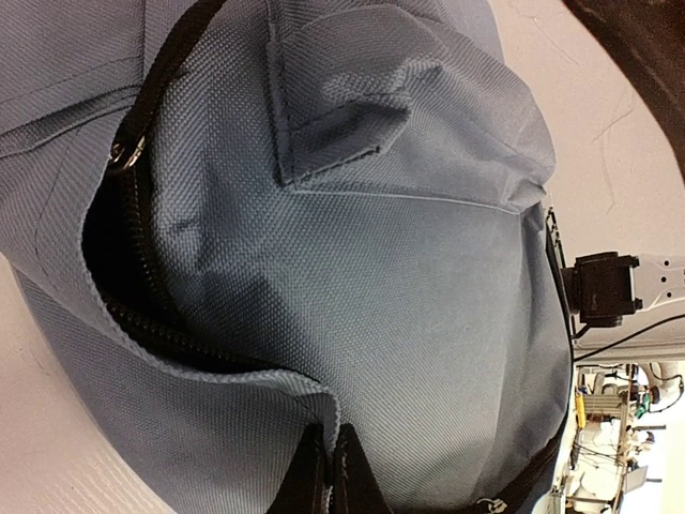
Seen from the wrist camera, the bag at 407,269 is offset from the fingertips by 24 millimetres to the right.
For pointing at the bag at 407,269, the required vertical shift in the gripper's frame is up.
